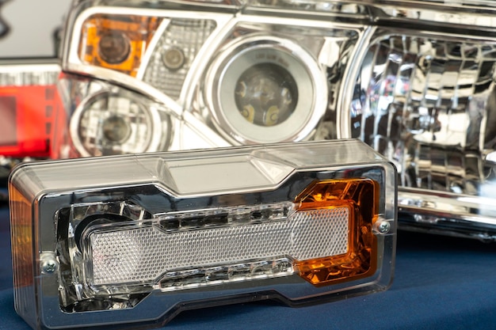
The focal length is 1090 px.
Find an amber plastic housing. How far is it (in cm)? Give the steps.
Position in the image: (356, 233)
Endpoints: (339, 280), (349, 179)
Apparent size = √((349 − 339)² + (280 − 179)²) = 101 px
True size ≈ 6.8 cm
Distance = focal length × true size ÷ apparent size = 1090 × 6.8 ÷ 101 = 73.4 cm
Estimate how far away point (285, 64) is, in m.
0.849
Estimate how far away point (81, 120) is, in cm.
86.0
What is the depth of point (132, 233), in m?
0.672
